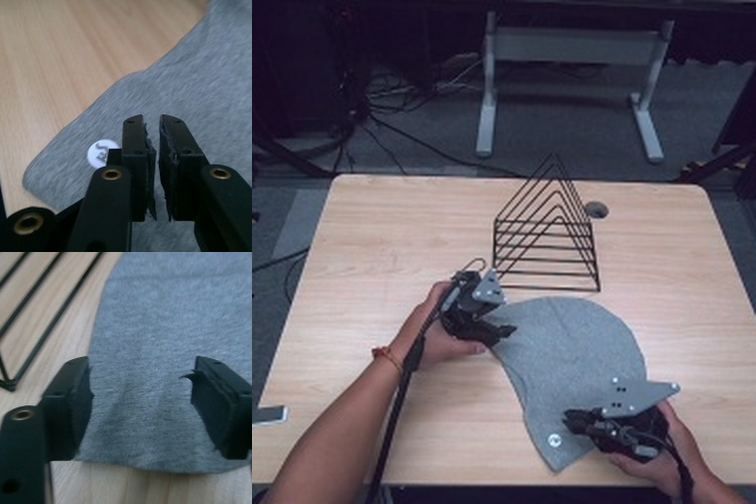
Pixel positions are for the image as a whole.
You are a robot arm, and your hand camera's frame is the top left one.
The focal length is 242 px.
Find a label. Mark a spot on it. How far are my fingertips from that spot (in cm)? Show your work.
Where the fingertips would meet: at (150, 132), depth ≈ 11.2 cm
Label: at (96, 152), depth ≈ 13.9 cm
Forward = object depth - fingertip depth = 13.9 - 11.2 = 2.7 cm
Right of the fingertips ≈ -2.9 cm
Down from the fingertips ≈ 1.3 cm
Straight-line distance = √(forward² + right² + down²) = √(2.7² + (-2.9)² + 1.3²) = 4.2 cm
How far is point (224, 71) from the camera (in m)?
0.163
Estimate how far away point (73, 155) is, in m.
0.139
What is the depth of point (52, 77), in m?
0.171
